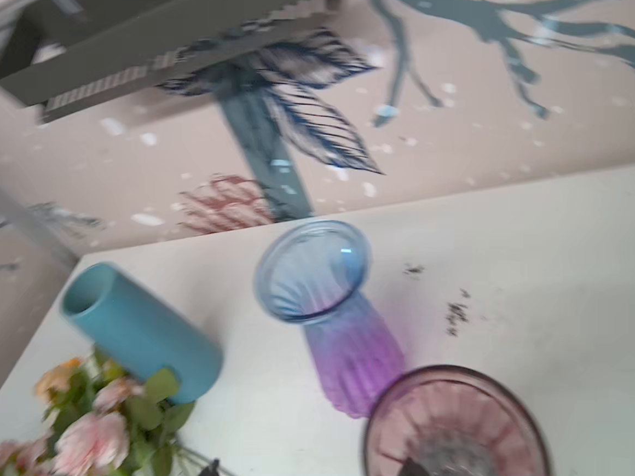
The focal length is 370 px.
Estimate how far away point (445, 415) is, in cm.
22.9
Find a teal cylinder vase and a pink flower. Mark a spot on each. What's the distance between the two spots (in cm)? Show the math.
Teal cylinder vase: at (140, 332), depth ≈ 43.1 cm
Pink flower: at (93, 442), depth ≈ 40.8 cm
Gap in the image plane ≈ 11.8 cm
Depth gap = 43.1 − 40.8 = 2.3 cm
Distance = √(gap in the image plane² + depth gap²) = √(11.8² + 2.3²) = 12.0 cm
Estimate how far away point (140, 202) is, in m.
0.76
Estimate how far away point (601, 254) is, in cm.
45.9
